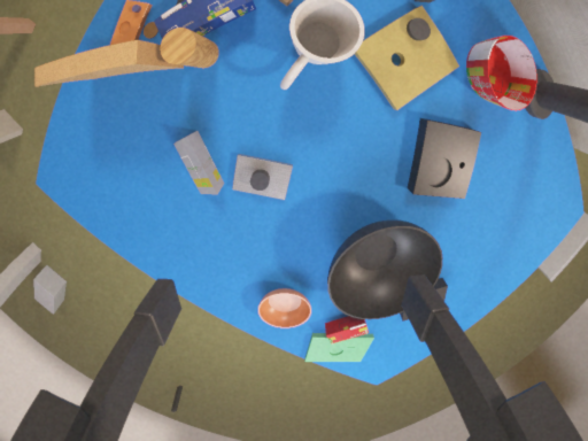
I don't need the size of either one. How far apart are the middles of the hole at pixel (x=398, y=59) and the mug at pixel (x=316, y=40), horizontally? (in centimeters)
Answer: 10
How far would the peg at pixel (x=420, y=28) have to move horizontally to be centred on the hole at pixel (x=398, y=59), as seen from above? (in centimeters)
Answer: 5
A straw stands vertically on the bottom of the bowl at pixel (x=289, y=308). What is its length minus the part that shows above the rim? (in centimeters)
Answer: 3
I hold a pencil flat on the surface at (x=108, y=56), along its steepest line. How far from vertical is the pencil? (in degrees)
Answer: 90
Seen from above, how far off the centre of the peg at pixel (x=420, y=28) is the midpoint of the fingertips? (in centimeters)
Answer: 24
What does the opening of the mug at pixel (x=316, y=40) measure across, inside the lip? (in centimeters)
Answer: 6
